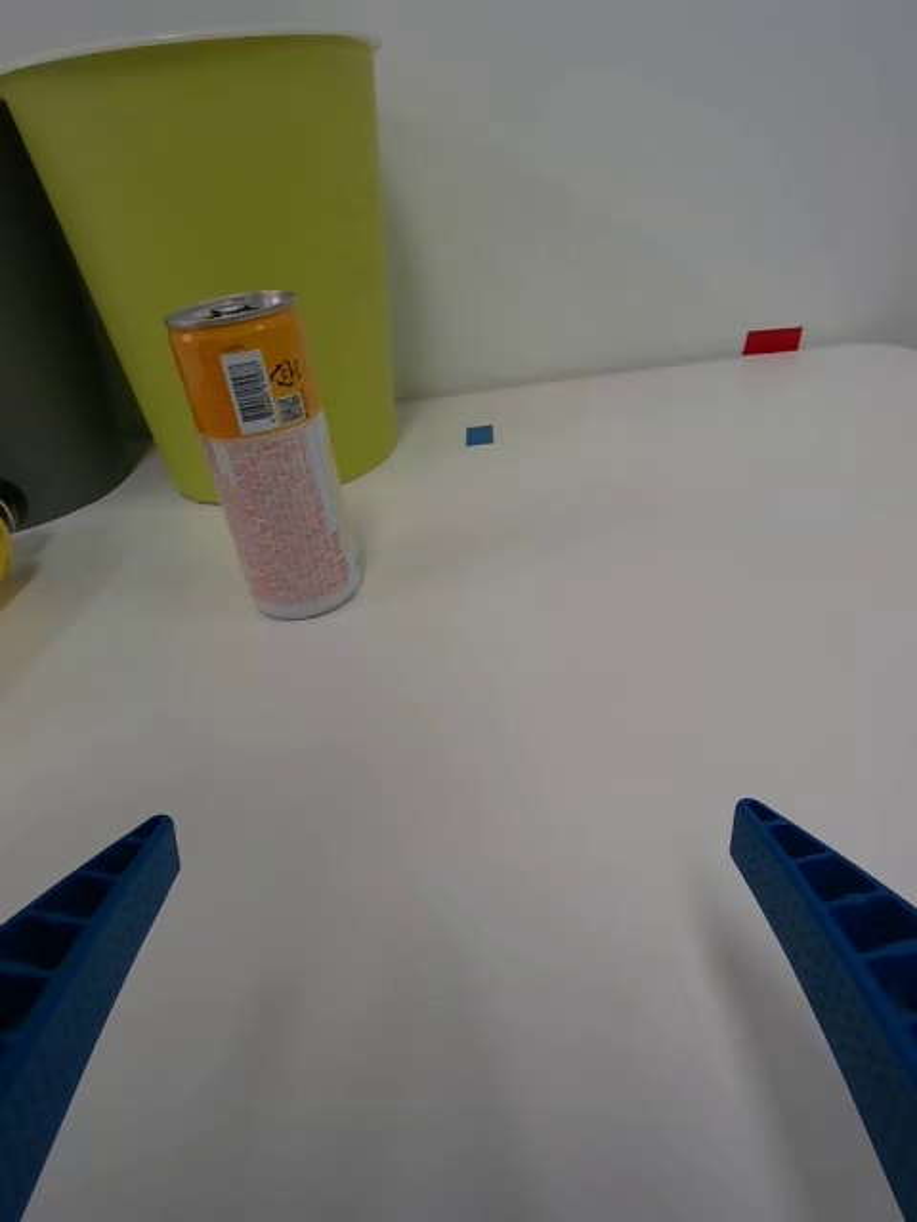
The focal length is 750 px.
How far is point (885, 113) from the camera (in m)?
0.51
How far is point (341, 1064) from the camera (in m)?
0.17
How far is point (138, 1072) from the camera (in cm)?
17.7
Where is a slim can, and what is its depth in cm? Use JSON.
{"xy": [256, 405], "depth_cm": 28.7}
